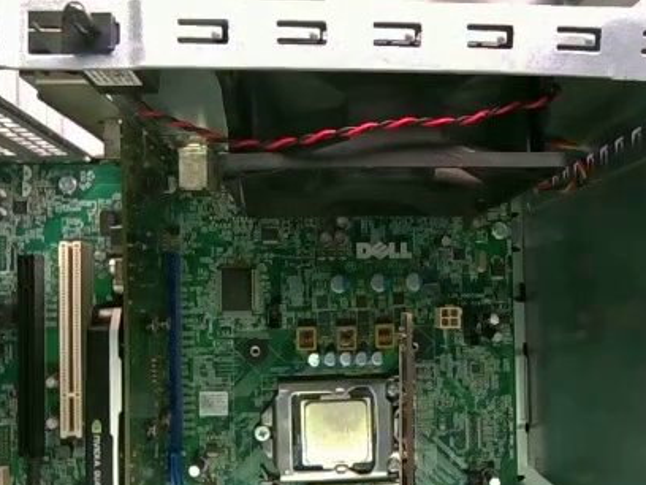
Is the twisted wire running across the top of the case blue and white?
No, it's red and black.
What is the distance between the spot at pixel (110, 471) and the spot at pixel (287, 284), measured point to point in mm? No need to be exact.
~115 mm
Along the viewing direction, how far away is the processor at (339, 428) in mm? No need to be exact.
~287 mm
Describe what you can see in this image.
The picture looks into an open desktop computer case, showing a green circuit board with a processor, expansion slots, a dark fan and a twisted red and black wire.
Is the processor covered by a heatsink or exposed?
The processor is exposed, with no heatsink on top of it.
Camera-wise, the spot at pixel (368, 362) or the spot at pixel (110, 471), which is closer?
the spot at pixel (110, 471)
